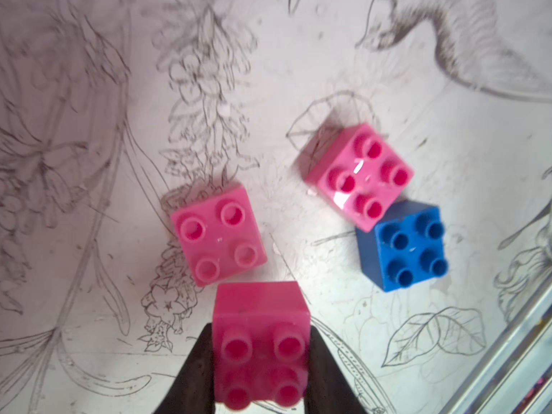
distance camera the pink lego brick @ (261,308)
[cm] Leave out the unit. 8.2
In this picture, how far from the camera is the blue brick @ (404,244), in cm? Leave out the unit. 10.8
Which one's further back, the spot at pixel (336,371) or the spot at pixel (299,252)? spot at pixel (299,252)
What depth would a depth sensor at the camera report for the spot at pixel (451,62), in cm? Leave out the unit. 12.2
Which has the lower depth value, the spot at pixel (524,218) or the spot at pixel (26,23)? spot at pixel (26,23)
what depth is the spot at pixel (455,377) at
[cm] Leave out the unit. 15.6
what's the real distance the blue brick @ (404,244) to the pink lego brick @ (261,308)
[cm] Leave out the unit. 6.8
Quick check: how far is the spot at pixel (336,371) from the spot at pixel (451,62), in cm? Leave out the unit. 13.9
